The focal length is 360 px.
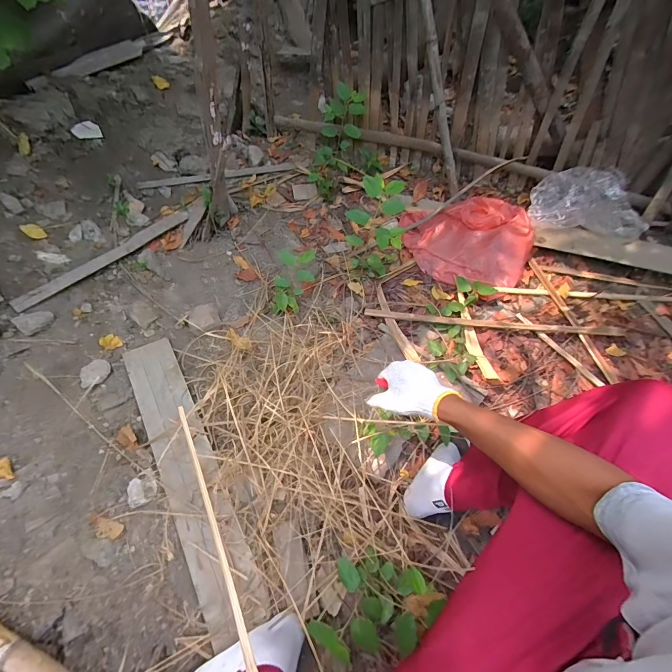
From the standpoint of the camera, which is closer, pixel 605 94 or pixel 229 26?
pixel 605 94

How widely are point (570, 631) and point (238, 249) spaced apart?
1.069m

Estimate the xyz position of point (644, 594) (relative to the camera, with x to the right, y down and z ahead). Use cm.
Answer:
(25.5, 21.3, 29.5)

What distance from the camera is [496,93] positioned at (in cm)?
106.4

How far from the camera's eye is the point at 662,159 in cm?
101.4

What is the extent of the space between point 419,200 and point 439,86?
32.7 cm

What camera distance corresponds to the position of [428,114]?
3.862ft

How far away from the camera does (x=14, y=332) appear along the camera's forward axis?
2.690 ft

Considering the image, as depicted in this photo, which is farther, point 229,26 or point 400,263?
point 229,26

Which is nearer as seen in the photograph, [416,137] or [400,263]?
[400,263]

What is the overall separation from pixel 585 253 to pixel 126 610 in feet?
4.584

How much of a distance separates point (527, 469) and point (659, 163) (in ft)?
3.686

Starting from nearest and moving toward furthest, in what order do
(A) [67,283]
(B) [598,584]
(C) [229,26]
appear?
1. (B) [598,584]
2. (A) [67,283]
3. (C) [229,26]

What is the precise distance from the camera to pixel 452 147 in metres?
1.172

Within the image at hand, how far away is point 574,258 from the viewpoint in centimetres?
108.4

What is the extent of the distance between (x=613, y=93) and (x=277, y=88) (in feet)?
4.165

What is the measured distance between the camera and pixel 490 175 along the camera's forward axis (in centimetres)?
123.5

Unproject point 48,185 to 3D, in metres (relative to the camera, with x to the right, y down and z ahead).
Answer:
(-0.844, -0.441, 1.050)

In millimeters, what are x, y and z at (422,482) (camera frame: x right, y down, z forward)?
(172, 290, 707)

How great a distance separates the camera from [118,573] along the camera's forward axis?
0.657 m

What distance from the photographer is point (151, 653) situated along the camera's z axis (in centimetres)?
60.3

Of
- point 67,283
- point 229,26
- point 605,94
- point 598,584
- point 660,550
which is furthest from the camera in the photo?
point 229,26

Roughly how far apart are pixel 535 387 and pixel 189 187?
3.902ft
